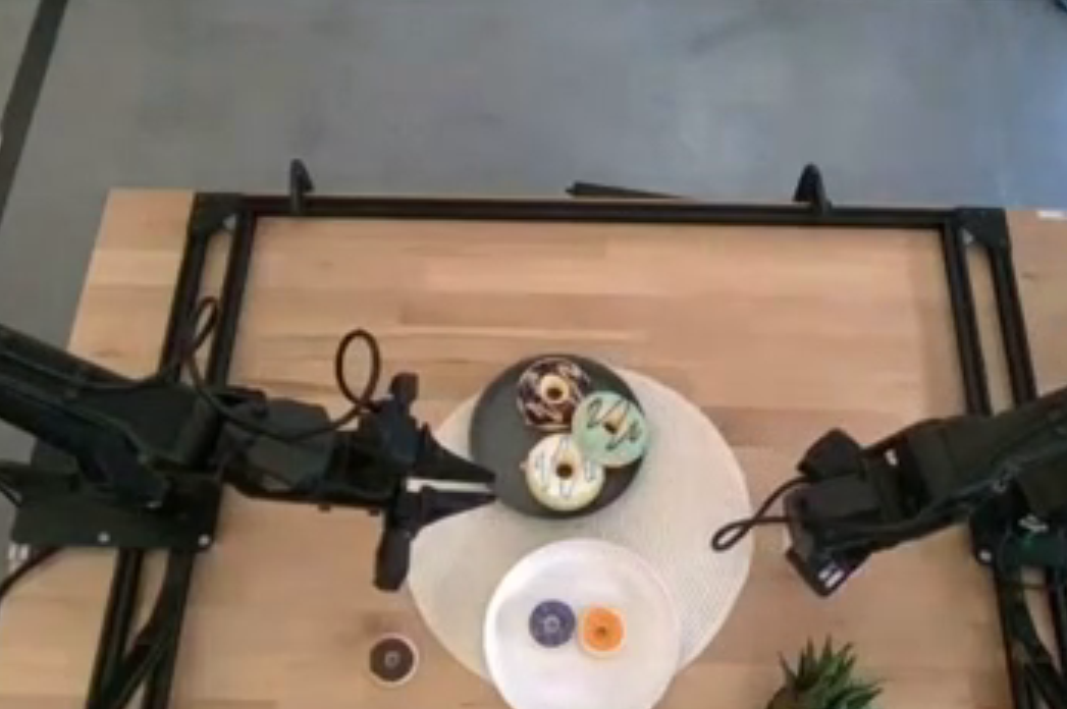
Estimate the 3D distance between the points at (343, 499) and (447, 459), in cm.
9.4
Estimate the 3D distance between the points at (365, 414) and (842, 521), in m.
0.397
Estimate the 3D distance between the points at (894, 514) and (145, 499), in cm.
67.4
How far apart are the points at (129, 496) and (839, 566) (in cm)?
66.6
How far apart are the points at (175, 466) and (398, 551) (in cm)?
18.5
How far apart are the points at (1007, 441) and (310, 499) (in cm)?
54.7
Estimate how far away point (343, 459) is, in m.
0.789
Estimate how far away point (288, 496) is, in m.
0.783
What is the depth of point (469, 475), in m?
0.849
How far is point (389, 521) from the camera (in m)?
0.800
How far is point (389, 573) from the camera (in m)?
0.758
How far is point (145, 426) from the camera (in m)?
0.747
